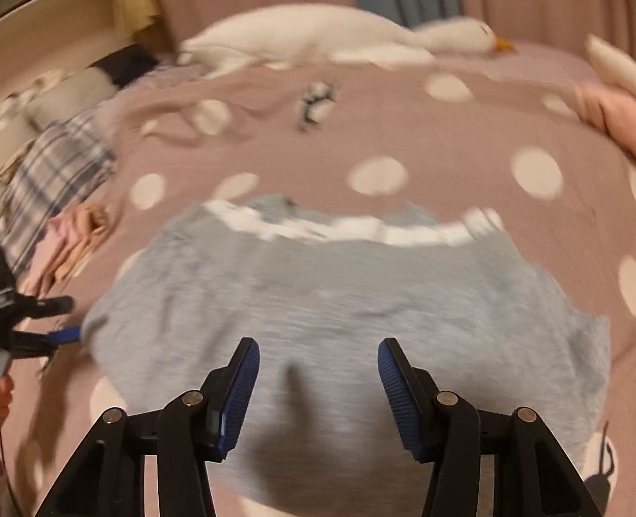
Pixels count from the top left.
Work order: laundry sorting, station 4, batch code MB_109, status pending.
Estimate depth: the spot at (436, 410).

0.07 m

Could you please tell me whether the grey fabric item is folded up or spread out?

The grey fabric item is spread out.

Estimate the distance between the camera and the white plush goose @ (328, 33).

0.46 m

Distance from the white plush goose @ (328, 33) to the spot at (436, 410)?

0.64 m

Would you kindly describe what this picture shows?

A black gripper with blue pads is held over a grey piece of fabric on a pinkish dotted bedspread, with a white plush goose and other cloths around it.

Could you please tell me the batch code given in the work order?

MB_109

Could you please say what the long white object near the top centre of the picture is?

It is a white plush goose with an orange beak.

